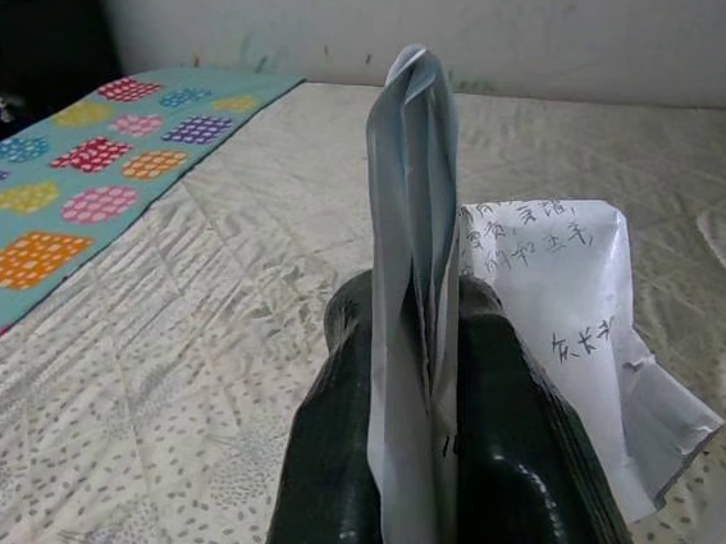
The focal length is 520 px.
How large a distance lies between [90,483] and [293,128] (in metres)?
0.873

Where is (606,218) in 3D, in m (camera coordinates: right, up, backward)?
(0.061, 0.013, -0.128)

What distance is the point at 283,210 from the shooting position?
899 millimetres

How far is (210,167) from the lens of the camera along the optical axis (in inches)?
41.31

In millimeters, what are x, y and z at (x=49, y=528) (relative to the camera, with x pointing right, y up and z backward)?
(-280, -229, -468)

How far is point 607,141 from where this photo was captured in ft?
3.576

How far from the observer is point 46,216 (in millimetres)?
911

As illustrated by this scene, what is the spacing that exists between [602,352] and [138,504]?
487 millimetres

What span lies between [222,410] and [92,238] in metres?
0.456

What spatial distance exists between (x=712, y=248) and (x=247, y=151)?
2.856 feet

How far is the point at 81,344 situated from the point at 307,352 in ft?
0.949

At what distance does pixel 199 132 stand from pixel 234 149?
0.131 metres

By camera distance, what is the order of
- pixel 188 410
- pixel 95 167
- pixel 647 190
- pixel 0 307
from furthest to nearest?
pixel 95 167
pixel 647 190
pixel 0 307
pixel 188 410

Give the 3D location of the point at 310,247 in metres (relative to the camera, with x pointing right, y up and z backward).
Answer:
(-0.080, 0.037, -0.807)

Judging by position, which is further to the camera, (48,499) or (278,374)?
(278,374)

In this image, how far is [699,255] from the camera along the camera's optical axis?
0.765 metres

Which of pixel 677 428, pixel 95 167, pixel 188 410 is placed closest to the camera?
pixel 677 428

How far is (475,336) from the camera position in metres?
0.071

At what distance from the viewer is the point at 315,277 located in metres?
0.747

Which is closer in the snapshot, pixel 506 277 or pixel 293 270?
pixel 506 277

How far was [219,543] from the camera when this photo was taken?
0.449 meters

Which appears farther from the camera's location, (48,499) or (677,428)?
(48,499)

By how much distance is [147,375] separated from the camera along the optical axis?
609 mm
